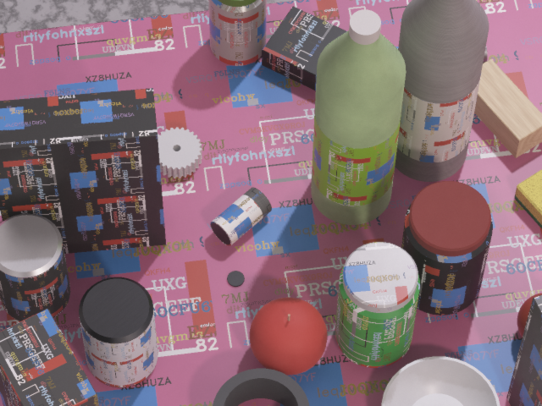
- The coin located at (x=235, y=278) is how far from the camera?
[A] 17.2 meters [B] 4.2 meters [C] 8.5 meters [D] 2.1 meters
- [D]
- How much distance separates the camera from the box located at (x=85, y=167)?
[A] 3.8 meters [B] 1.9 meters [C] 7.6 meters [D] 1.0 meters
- [B]
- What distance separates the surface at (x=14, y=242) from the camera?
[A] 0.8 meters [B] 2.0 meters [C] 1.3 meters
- [B]
